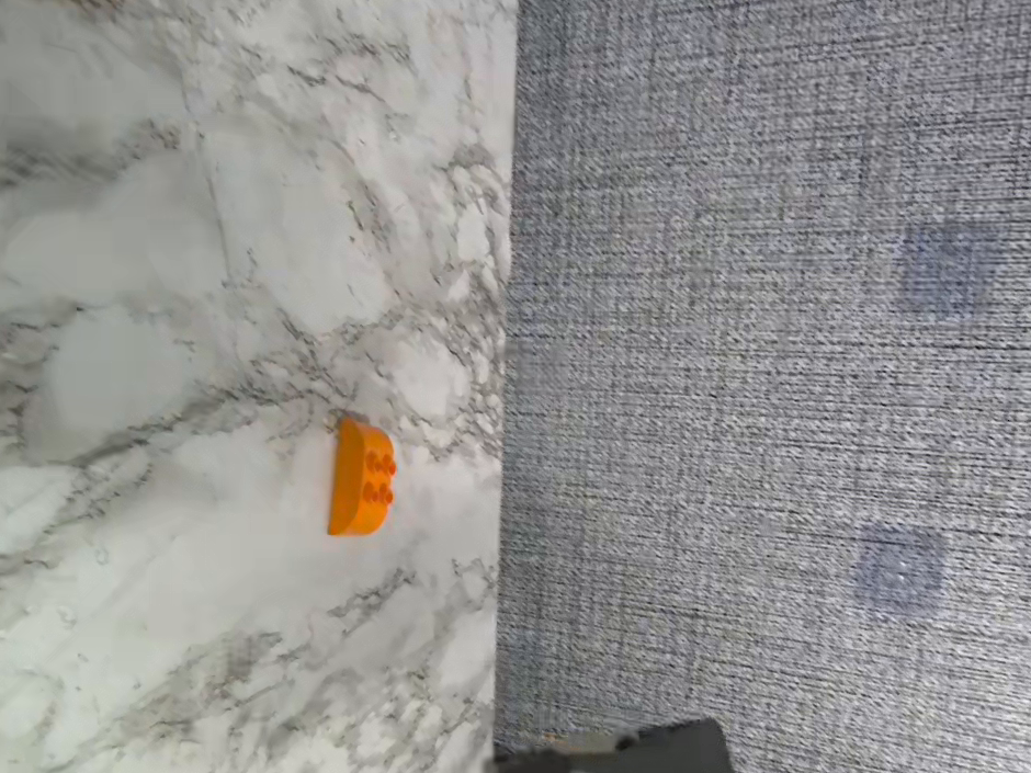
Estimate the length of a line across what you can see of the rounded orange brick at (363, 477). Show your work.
Real span ≈ 6.0 cm
Opposite edges: (359, 536), (368, 425)
Apparent span = √((368 - 359)² + (536 - 425)²) = 111 px
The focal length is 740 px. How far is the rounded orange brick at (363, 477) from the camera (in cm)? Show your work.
Depth = focal length · real span / apparent span = 740 · 6.0 / 111 = 40.0 cm
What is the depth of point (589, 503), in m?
0.673
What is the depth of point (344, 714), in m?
0.441
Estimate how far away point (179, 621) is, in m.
0.311
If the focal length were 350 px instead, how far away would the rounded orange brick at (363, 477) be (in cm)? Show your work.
Depth = focal length · real span / apparent span = 350 · 6.0 / 111 = 18.9 cm
